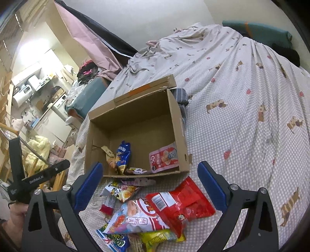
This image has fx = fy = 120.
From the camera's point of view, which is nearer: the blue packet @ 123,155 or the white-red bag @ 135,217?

white-red bag

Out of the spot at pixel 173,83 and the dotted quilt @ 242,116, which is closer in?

dotted quilt @ 242,116

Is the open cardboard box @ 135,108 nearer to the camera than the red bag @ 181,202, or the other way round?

red bag

